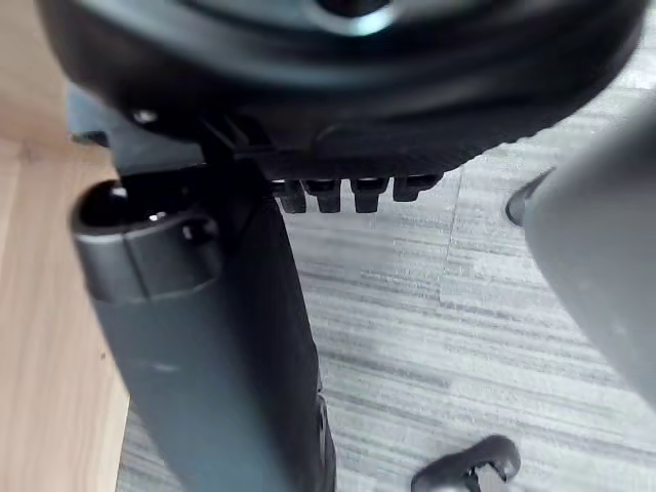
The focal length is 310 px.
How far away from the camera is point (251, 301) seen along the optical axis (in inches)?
2.23

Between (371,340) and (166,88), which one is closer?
(166,88)

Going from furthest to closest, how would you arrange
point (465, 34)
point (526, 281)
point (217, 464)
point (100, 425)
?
point (100, 425) → point (526, 281) → point (217, 464) → point (465, 34)

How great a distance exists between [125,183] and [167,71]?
0.019 meters

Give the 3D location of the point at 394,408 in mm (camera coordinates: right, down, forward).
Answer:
(106, 283, 552)

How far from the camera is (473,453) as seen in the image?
51.0 cm

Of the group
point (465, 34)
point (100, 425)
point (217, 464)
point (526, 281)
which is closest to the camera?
point (465, 34)

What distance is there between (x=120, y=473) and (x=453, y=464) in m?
0.708

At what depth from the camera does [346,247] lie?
0.597m

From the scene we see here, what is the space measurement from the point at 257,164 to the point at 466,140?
0.042 m

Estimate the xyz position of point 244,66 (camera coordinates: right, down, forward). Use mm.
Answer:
(-12, -25, 43)

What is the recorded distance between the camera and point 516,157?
540 mm

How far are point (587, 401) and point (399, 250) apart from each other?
378 millimetres

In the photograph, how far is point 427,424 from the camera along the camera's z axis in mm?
537

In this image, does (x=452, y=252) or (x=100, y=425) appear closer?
(x=452, y=252)

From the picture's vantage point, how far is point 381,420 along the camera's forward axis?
0.556 m

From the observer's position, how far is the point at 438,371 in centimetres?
53.9

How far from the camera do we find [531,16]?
40 mm

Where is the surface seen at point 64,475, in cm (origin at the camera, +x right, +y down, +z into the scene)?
(-57.9, 48.2, 64.0)

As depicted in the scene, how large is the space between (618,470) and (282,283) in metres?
0.690

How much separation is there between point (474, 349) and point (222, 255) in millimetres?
569

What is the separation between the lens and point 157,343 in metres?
0.052

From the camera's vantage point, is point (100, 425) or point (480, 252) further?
point (100, 425)
